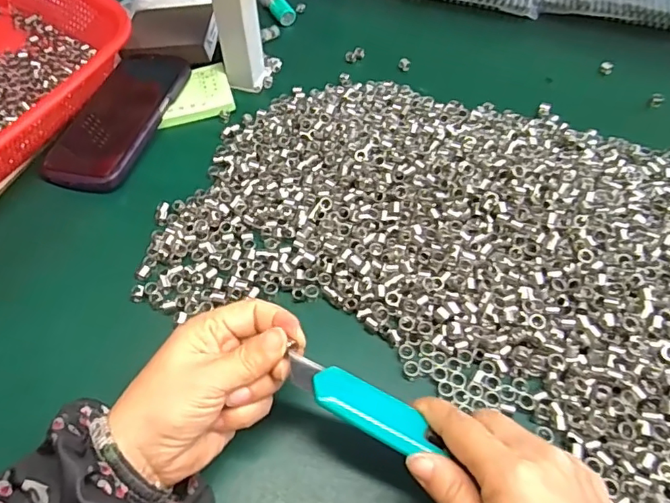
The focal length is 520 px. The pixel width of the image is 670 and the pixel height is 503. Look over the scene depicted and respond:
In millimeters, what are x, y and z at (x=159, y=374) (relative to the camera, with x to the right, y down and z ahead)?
(-90, 62, 273)

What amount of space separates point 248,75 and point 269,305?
0.300 meters

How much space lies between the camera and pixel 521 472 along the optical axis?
0.771 feet

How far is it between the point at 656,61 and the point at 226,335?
55.8 cm

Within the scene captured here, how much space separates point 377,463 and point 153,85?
1.375ft

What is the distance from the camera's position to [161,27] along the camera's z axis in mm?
545

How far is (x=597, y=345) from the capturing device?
1.144 ft

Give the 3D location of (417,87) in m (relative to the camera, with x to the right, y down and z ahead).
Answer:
(0.086, -0.172, 0.538)

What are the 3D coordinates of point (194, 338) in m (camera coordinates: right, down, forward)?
(-0.077, 0.047, 0.290)

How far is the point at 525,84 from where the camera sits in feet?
1.784

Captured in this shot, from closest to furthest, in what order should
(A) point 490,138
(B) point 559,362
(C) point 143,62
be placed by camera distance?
(B) point 559,362
(A) point 490,138
(C) point 143,62

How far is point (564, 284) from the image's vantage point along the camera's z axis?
1.199ft

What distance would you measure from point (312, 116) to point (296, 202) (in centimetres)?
9.9

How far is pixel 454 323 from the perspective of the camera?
1.170 feet

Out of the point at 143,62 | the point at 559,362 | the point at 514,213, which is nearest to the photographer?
the point at 559,362

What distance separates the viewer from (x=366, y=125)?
46.3 cm

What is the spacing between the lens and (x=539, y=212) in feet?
1.290

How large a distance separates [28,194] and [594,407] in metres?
0.462

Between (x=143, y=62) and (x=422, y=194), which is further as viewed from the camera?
(x=143, y=62)

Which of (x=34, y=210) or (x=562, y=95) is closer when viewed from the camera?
(x=34, y=210)

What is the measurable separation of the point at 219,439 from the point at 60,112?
0.332 m

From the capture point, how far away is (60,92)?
436 mm
